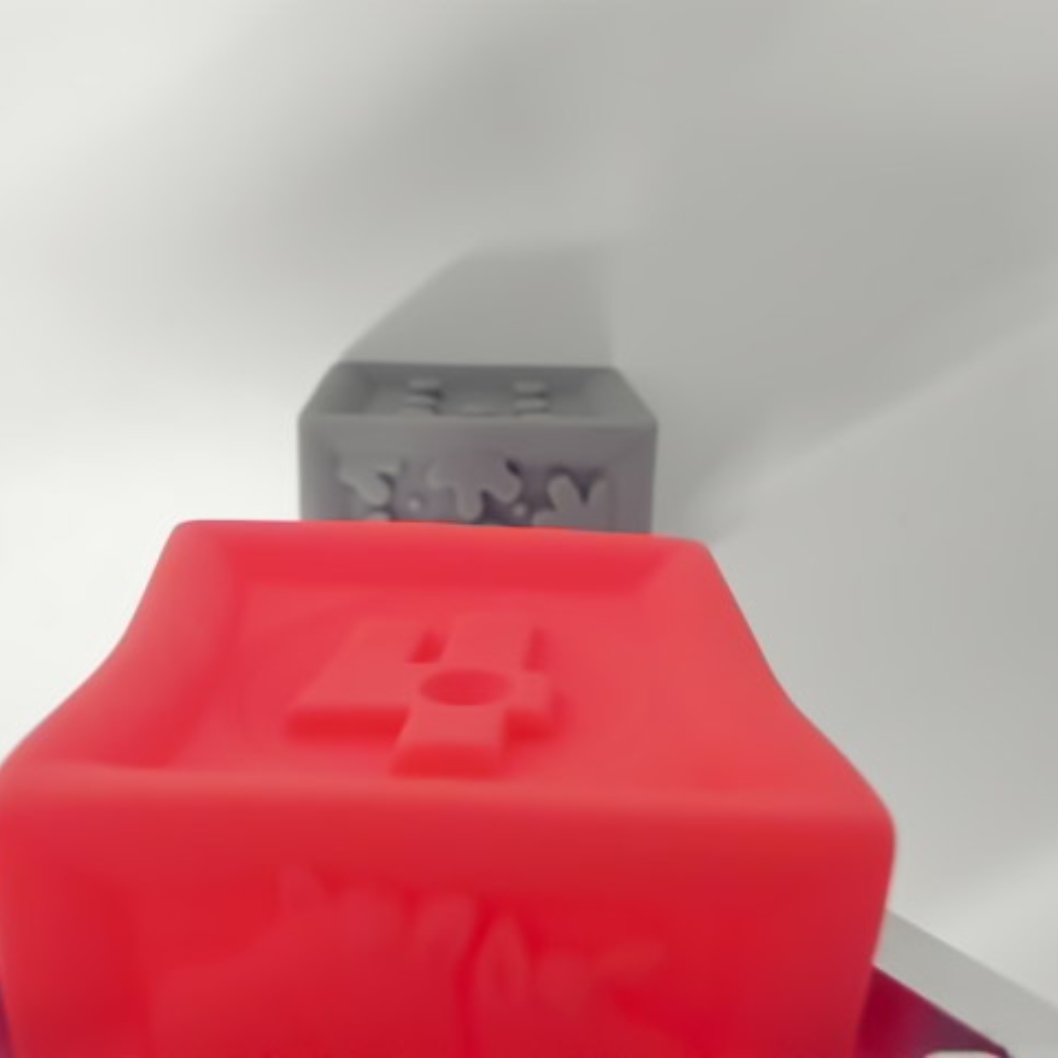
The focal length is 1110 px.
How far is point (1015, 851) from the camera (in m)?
0.247
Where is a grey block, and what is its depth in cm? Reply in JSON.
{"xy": [406, 441], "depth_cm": 17.1}
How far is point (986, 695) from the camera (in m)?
0.236
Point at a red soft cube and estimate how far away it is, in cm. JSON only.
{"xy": [197, 847], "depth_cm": 7.0}
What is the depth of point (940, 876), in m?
0.250
